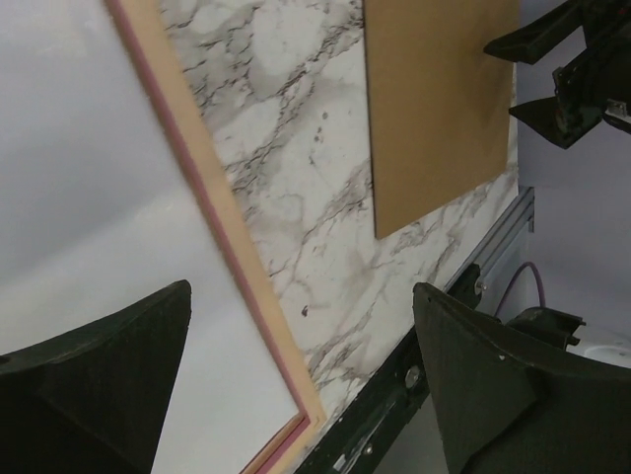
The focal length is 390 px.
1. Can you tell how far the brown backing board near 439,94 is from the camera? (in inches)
approx. 15.6 inches
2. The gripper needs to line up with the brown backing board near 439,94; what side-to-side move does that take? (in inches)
5.2 inches right
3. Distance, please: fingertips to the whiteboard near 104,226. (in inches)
approx. 4.6 inches
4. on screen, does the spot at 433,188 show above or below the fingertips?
above
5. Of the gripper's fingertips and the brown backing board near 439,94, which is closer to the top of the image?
the brown backing board near 439,94
